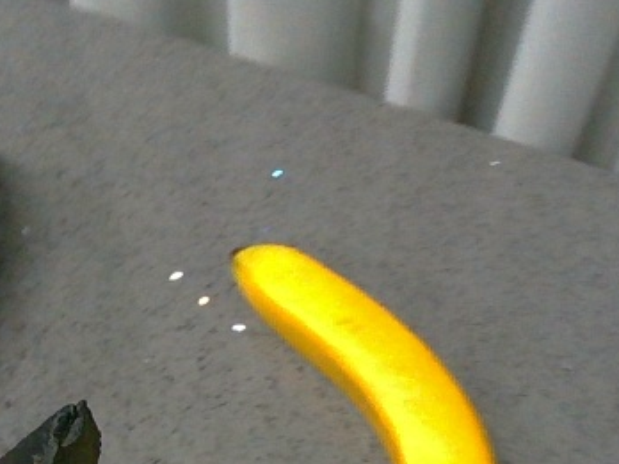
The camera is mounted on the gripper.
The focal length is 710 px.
| the point at column 217, row 43 z-depth | 0.55 metres |
| farther of the point at column 225, row 358 and the point at column 392, row 418 | the point at column 225, row 358 |
| the point at column 175, row 128 depth (from camera) | 0.46 metres |
| the point at column 468, row 408 z distance from camera | 0.27 metres |
